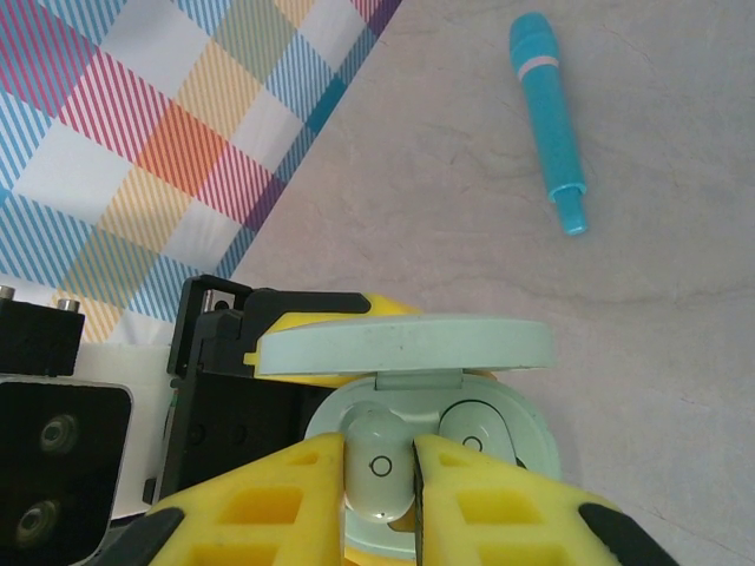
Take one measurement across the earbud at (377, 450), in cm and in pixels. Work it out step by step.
True span ≈ 2.2 cm
Opposite edges: (377, 406), (379, 522)
Span in pixels = √((379 - 377)² + (522 - 406)²) = 116 px
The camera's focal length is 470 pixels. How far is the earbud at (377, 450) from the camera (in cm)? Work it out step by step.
Depth = focal length · true span / span in pixels = 470 · 2.2 / 116 = 8.9 cm
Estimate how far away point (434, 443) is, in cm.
8.3
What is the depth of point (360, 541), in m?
0.102
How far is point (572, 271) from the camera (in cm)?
39.2
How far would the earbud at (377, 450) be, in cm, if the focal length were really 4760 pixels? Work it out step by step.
Depth = focal length · true span / span in pixels = 4760 · 2.2 / 116 = 90.3 cm
